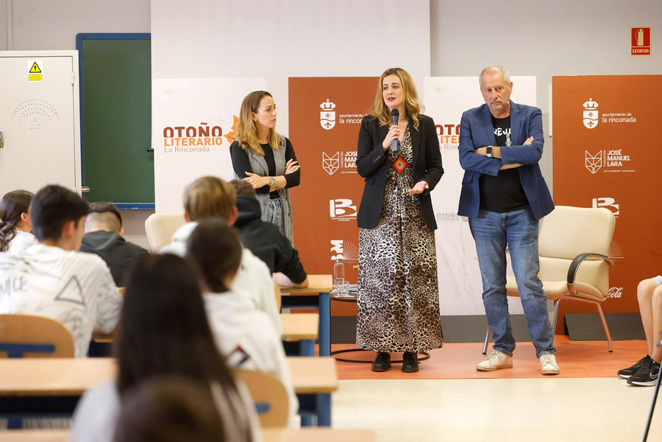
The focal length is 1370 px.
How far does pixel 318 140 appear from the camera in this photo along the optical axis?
12711mm

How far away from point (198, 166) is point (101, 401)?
10.5 m

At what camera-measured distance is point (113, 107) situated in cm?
1353

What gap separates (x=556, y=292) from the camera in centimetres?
1033

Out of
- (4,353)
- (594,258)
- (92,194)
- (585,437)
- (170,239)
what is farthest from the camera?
(92,194)

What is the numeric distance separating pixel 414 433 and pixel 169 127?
6.24 meters

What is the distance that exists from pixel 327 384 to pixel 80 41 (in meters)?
10.5

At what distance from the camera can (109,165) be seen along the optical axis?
44.6ft

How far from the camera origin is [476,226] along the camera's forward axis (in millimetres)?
9500

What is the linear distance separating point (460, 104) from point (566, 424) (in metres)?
5.88

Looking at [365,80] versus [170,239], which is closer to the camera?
[170,239]

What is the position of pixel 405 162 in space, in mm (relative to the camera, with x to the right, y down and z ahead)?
(497, -390, 9141)

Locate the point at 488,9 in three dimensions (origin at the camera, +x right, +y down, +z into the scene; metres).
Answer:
(1.60, -2.14, 13.94)

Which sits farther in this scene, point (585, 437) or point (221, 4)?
point (221, 4)

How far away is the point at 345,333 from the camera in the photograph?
39.3 feet

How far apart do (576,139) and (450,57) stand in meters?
1.86

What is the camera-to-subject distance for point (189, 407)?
1556mm

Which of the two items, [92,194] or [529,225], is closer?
[529,225]

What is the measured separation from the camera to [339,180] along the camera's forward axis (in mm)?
12695

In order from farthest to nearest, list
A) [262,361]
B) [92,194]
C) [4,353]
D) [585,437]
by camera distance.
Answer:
[92,194], [585,437], [4,353], [262,361]

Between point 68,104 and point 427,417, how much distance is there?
253 inches

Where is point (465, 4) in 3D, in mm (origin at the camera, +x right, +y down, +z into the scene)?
(1362, -2190, 13914)

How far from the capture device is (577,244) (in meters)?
11.5
